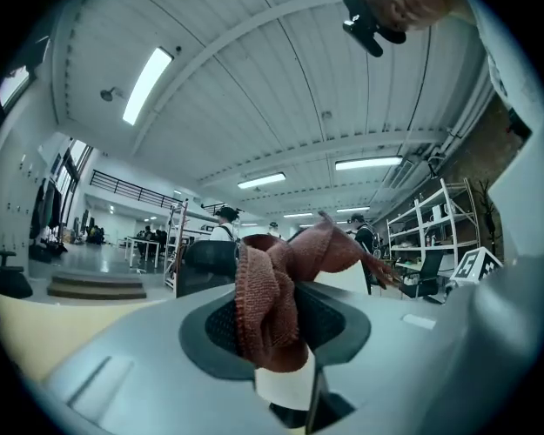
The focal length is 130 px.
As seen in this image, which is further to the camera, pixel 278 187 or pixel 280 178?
pixel 278 187

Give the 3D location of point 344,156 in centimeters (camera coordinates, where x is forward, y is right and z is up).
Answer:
(228.0, 144.3, 122.5)

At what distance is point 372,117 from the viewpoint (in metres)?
1.331

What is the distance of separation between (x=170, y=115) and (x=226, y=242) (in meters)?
2.246

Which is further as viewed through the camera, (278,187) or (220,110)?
(278,187)

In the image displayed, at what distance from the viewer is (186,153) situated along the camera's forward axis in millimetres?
2316

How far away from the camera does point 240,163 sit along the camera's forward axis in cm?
274.0

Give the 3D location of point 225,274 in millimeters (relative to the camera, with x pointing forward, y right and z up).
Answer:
(579, -219, -273)

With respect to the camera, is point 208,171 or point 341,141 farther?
point 208,171

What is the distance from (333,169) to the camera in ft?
9.030

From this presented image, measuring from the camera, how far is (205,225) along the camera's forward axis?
10.926 ft

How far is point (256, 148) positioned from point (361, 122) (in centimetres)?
182.4

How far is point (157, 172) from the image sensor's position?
2561mm

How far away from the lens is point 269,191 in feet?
13.873

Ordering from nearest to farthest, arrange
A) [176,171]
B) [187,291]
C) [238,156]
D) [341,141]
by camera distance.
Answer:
[187,291] → [341,141] → [238,156] → [176,171]

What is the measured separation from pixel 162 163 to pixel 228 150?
6.092 feet

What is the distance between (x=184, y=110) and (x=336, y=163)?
8.371 feet

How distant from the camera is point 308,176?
10.358ft

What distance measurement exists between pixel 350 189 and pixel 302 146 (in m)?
2.202

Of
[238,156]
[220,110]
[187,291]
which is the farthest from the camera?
[238,156]

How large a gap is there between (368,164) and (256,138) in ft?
6.539

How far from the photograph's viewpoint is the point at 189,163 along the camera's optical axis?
2.647 meters

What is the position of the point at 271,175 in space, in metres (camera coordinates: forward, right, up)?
(2.568, -0.018, 0.853)
